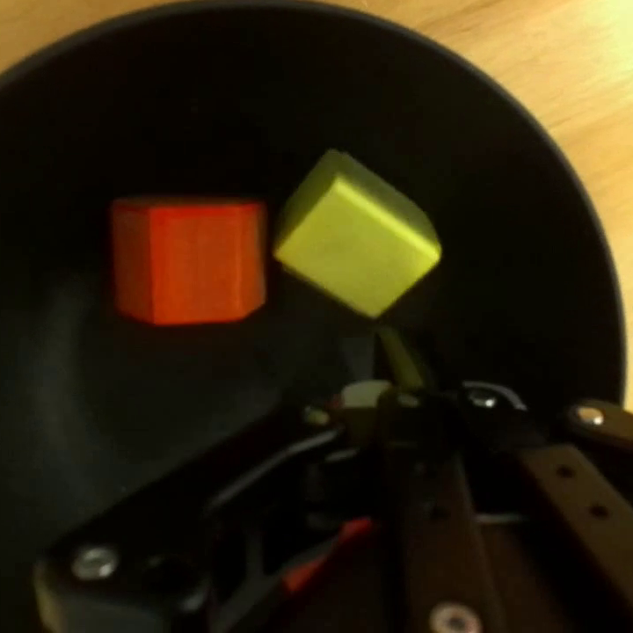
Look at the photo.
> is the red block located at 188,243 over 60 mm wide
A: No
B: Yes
A
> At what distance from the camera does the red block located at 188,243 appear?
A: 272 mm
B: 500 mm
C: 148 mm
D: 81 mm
C
